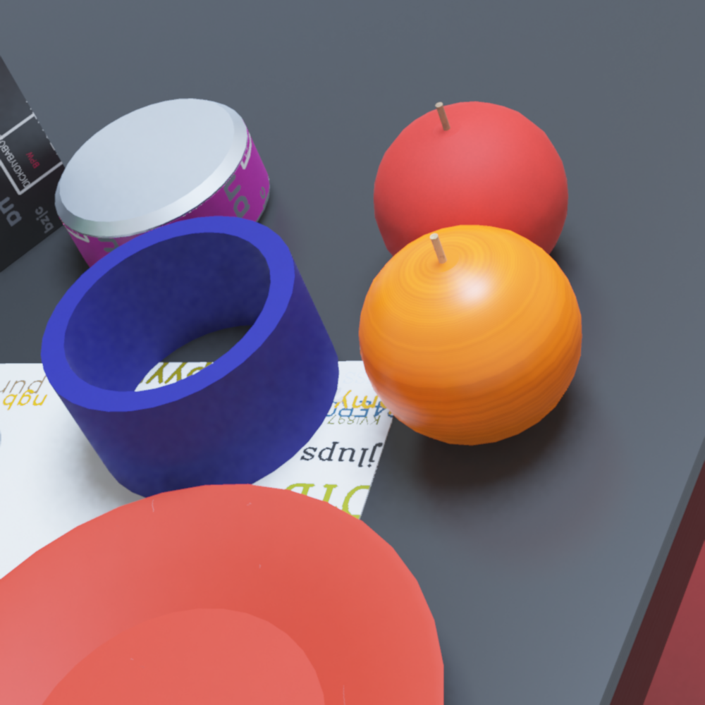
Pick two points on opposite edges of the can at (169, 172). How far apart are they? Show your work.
Real span ~ 8.5 cm
Edges: (55, 203), (256, 149)
Span in the image = sqrt((256 - 55)**2 + (203 - 149)**2) = 208 px
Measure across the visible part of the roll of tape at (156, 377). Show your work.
Real span ~ 9.0 cm
Edges: (71, 417), (313, 305)
Span in the image = sqrt((313 - 71)**2 + (417 - 305)**2) = 267 px
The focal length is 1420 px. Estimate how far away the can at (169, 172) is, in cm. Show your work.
Distance from the camera = focal length * real span / span in the image = 1420 * 8.5 / 208 = 58.0 cm
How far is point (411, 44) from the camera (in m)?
0.64
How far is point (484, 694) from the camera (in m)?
0.40
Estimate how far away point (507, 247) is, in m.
0.43
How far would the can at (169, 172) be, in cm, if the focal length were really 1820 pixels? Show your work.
Distance from the camera = focal length * real span / span in the image = 1820 * 8.5 / 208 = 74.4 cm
